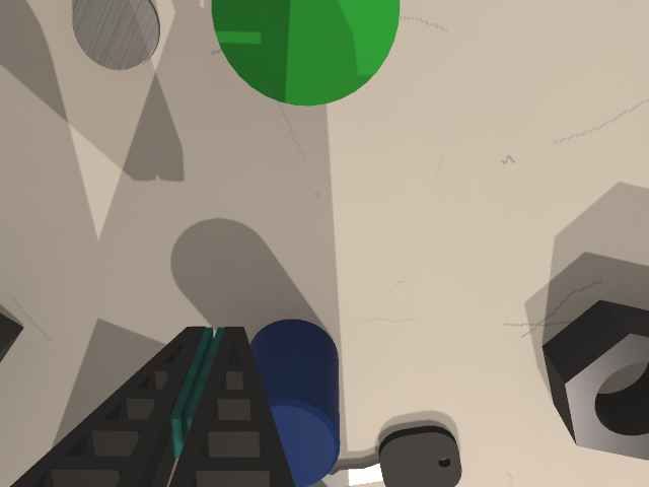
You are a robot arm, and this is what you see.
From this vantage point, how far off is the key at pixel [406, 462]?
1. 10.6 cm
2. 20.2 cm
2.

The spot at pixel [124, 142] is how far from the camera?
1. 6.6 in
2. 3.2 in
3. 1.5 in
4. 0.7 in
1.

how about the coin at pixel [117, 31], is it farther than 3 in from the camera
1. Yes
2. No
1.

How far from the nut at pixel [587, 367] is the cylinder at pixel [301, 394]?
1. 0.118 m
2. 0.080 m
2.

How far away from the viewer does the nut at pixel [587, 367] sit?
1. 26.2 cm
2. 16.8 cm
2.

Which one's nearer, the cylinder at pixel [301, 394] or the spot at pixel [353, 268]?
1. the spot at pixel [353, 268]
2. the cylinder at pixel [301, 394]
2.

